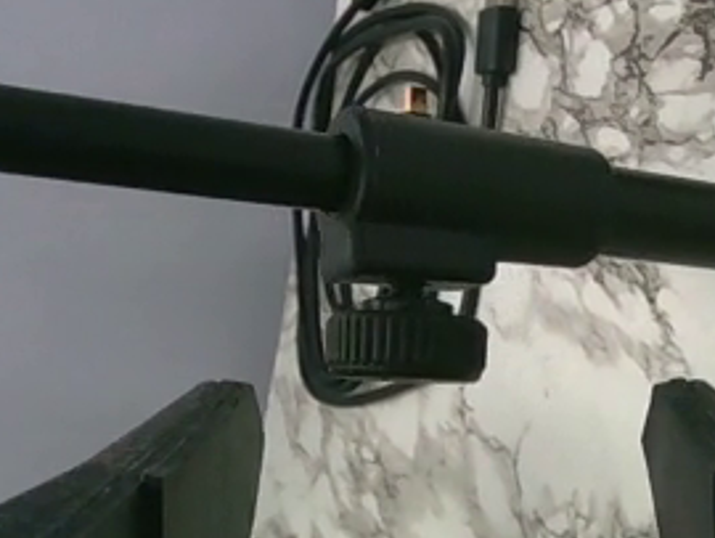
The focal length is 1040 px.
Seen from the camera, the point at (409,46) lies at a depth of 20.5 inches.
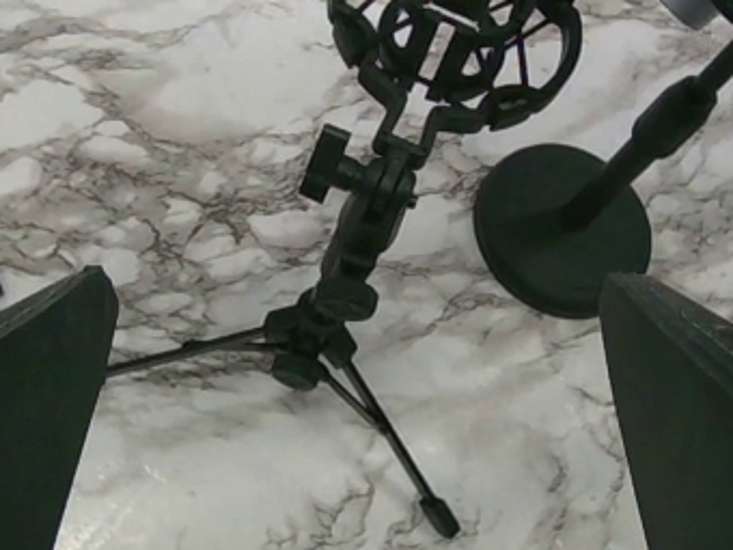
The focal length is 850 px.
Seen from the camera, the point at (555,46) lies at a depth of 22.0 inches.
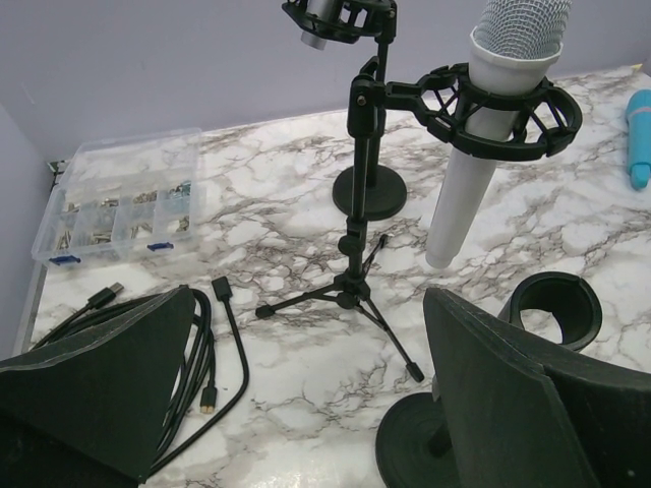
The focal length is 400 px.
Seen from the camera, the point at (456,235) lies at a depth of 13.1 inches.
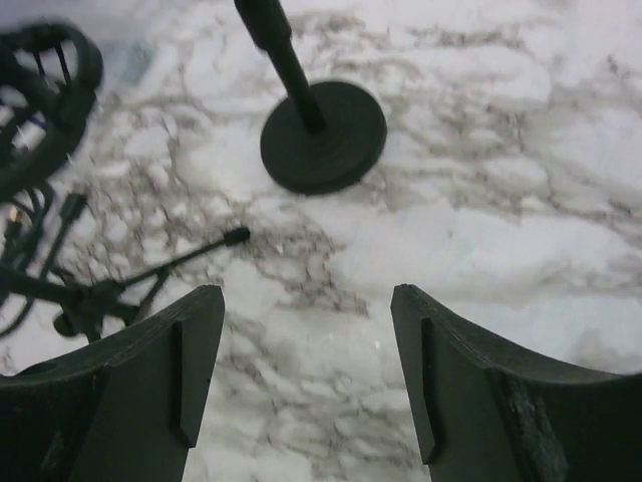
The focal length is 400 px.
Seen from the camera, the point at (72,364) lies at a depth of 3.0 inches.
